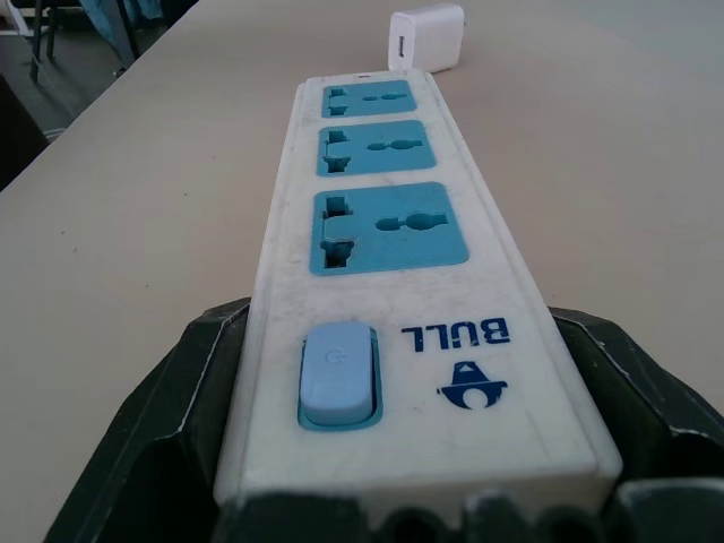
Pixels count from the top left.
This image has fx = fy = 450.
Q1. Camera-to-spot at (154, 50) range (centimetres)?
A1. 34.1

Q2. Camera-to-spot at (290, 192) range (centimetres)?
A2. 11.6

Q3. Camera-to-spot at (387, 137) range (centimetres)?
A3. 13.4

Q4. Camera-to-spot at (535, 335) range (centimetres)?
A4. 7.3

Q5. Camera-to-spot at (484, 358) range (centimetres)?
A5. 7.1

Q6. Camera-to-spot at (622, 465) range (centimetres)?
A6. 6.1

